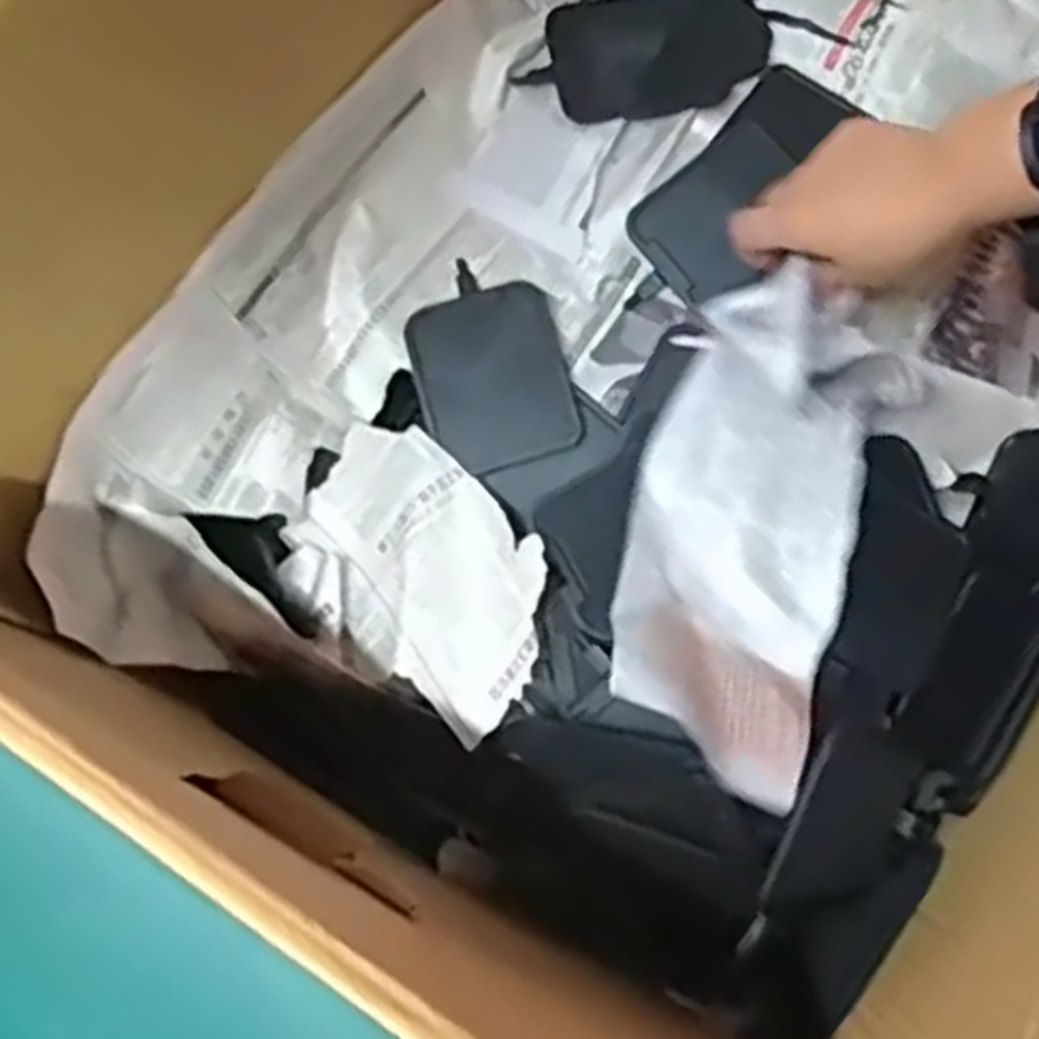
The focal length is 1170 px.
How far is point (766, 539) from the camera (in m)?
0.526
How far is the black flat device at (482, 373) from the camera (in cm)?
63.8
